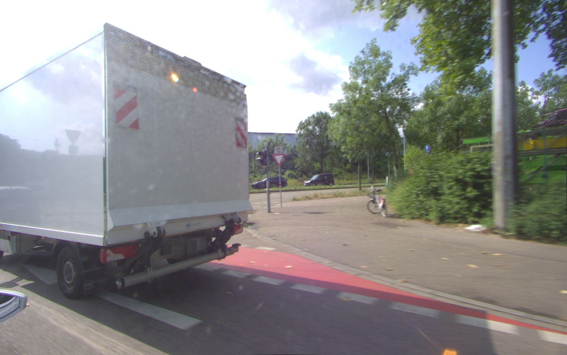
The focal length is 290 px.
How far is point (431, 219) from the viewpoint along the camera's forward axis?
8.50 m

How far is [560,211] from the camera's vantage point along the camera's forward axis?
584 centimetres

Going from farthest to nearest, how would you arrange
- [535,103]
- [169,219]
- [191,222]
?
[535,103]
[191,222]
[169,219]

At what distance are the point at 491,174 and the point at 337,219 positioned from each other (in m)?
5.03

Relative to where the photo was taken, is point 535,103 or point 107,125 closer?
point 107,125

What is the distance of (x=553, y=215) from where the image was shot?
589 cm

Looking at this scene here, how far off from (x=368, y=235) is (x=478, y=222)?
2.56 metres

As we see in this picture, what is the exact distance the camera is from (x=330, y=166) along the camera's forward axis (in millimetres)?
63163

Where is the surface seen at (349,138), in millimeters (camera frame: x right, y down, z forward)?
(3408, -2204, 15005)

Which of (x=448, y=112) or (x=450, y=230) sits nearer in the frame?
(x=450, y=230)

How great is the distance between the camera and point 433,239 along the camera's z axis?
21.8ft

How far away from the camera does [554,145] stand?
11665mm

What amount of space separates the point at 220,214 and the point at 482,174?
6.06m

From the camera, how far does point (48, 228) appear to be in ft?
12.4

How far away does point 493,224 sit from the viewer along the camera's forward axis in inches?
254

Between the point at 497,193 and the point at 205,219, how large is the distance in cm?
651

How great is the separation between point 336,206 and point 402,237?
27.2ft

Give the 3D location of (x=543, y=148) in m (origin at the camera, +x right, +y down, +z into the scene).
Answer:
(10.61, -1.34, 11.85)

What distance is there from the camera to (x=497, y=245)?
5909mm

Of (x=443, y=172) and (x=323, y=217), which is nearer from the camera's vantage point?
(x=443, y=172)

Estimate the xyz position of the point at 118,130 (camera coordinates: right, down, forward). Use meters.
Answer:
(-2.02, -0.62, 3.55)

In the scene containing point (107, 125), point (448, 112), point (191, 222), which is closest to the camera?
point (107, 125)

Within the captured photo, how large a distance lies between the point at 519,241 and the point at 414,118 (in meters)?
18.2
